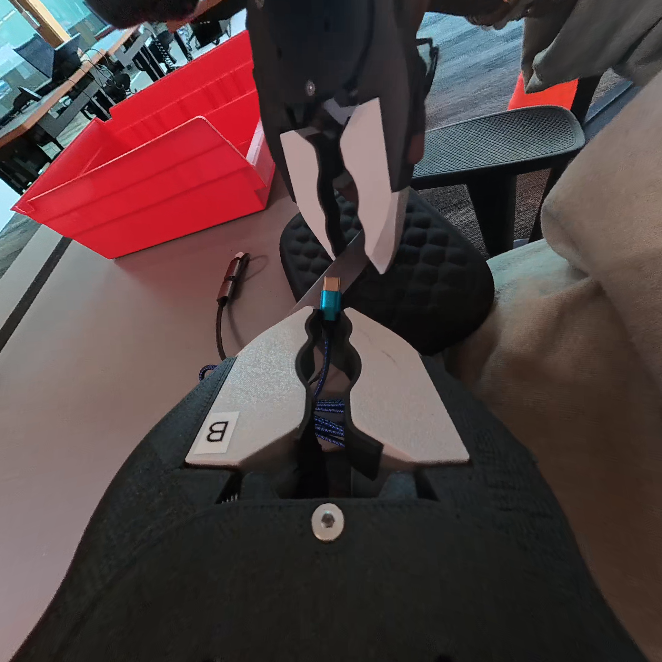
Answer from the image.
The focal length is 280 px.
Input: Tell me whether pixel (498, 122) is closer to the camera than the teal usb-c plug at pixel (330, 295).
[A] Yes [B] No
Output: B
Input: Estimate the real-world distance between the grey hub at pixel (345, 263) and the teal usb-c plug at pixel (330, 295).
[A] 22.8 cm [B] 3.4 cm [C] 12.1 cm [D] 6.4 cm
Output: D
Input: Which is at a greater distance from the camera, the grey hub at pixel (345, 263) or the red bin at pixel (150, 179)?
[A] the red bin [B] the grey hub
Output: A
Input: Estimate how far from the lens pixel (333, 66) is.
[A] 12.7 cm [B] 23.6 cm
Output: A
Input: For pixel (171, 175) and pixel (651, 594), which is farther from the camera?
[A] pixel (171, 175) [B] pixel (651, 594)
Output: A
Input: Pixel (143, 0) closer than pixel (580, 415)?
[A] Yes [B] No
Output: A
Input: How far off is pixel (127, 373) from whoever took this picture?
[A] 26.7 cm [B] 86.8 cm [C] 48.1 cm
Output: A
